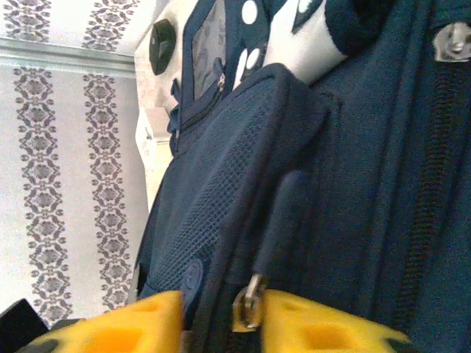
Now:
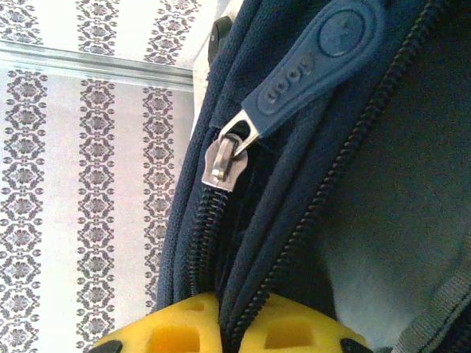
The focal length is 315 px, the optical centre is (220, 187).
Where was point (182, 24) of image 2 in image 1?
[121, 16]
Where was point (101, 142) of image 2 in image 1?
[43, 135]
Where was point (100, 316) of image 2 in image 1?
[57, 304]
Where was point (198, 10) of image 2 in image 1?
[136, 5]
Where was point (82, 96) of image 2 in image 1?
[16, 87]
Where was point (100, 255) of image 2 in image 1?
[53, 247]
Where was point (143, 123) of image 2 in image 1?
[86, 113]
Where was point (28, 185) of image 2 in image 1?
out of view
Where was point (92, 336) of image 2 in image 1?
[51, 323]
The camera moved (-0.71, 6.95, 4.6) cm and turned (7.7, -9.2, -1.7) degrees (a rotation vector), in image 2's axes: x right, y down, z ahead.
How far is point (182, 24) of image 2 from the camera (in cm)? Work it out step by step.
Match in image 1: (121, 16)
Lens distortion: small
Without the rotation = (121, 16) rotated by (-7.7, 9.2, 1.7) degrees = (183, 70)
Parallax in y = 70 - 24 = 46 px
Pixels from centre = 70 - 187 = -117 px
Depth = (focal length * move down - pixels from centre * move ahead) / parallax = (315 * 6.95 - (-117) * 4.6) / 46 = (2189.25 - (-538.2)) / 46 = 2727.45 / 46 = 59.3 cm
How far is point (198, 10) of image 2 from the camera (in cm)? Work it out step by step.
Match in image 1: (136, 5)
Lens distortion: small
Without the rotation = (136, 5) rotated by (-7.7, 9.2, 1.7) degrees = (196, 60)
Parallax in y = 60 - 10 = 50 px
Pixels from centre = 60 - 187 = -127 px
Depth = (focal length * move down - pixels from centre * move ahead) / parallax = (315 * 6.95 - (-127) * 4.6) / 50 = (2189.25 - (-584.2)) / 50 = 2773.45 / 50 = 55.5 cm
